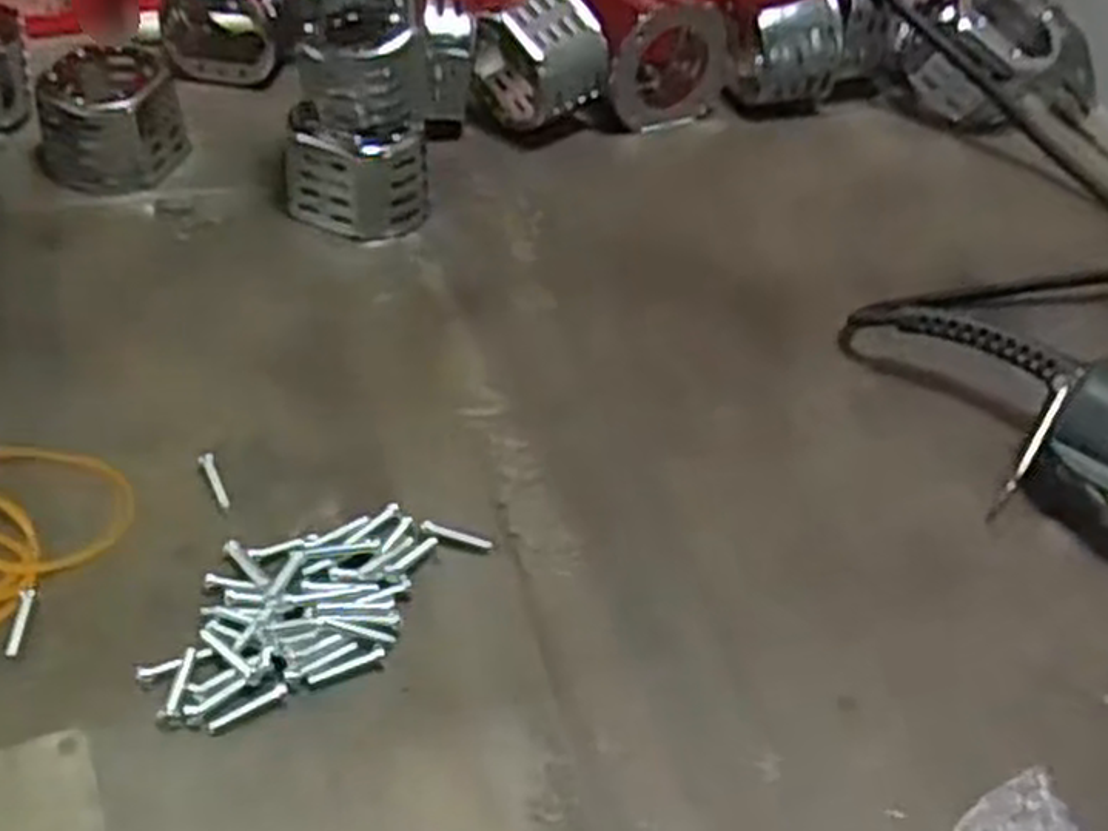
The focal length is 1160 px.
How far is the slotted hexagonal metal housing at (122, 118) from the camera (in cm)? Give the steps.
Opposite edges: (37, 118), (184, 119)
Real size ≈ 6.1 cm
Size in pixels = sqrt((184 - 37)^2 + (119 - 118)^2) = 147 px
Distance from the camera = focal length * real size / size in pixels = 1160 * 6.1 / 147 = 48.1 cm
